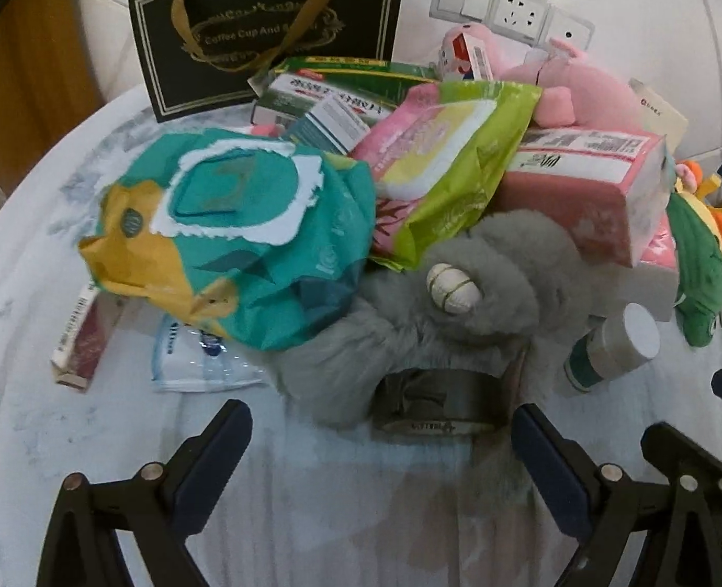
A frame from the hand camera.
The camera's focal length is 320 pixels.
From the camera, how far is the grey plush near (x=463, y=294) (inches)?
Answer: 4.1 in.
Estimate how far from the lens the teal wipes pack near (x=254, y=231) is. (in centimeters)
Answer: 13.0 cm.
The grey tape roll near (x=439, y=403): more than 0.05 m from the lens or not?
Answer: Yes.
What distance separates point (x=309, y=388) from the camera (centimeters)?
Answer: 12.0 cm.
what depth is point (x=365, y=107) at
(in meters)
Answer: 0.233 m.
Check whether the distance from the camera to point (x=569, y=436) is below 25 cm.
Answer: Yes.
